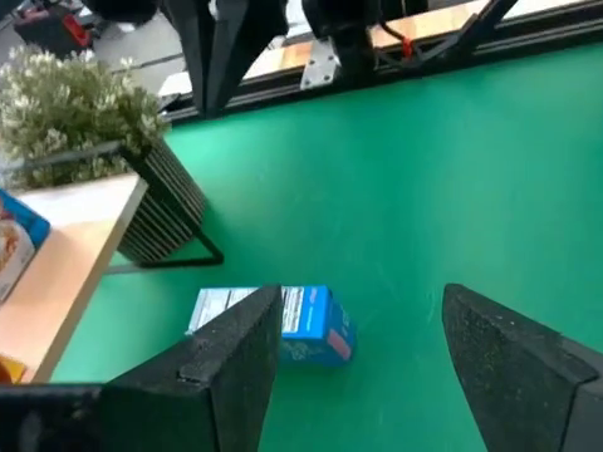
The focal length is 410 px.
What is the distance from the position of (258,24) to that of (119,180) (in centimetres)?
19.8

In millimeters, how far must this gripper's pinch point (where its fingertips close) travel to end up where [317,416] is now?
258

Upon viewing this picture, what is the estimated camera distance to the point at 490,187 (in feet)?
1.322

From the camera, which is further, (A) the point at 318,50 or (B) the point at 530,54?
(A) the point at 318,50

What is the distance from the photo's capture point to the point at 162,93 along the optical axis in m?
0.751

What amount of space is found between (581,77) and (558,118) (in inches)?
2.94

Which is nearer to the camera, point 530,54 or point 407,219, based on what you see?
point 407,219

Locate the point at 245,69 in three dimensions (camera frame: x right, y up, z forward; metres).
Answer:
(-0.033, 0.093, 0.246)

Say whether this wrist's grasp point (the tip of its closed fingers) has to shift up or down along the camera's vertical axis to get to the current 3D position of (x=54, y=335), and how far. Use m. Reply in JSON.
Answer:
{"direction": "down", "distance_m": 0.053}

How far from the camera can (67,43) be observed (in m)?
3.579

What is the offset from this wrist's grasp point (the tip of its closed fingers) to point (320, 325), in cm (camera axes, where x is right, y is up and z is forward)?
(-0.2, -5.3, 19.1)

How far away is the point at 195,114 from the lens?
664 millimetres

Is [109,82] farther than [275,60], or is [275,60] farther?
[275,60]

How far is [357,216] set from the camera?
0.440 metres

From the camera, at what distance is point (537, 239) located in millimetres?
352

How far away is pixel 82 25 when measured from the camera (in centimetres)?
360.7

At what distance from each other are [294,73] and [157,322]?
0.421 metres

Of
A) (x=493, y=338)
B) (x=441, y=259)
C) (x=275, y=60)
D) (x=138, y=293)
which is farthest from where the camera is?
(x=275, y=60)

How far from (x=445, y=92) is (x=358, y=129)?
0.121 metres

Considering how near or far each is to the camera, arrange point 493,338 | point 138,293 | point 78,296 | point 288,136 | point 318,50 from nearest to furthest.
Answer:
point 493,338 → point 78,296 → point 138,293 → point 288,136 → point 318,50

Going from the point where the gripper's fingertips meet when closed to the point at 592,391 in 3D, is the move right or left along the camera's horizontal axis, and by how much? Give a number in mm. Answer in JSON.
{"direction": "right", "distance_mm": 23}

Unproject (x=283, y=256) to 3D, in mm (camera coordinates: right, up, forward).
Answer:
(-19, -33, 441)

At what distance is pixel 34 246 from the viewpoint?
0.338 meters

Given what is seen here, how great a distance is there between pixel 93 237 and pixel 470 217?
1.097ft

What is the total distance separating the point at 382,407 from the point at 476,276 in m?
0.139

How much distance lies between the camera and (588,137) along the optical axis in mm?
397

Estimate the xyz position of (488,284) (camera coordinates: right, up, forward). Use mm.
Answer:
(162, -51, 344)
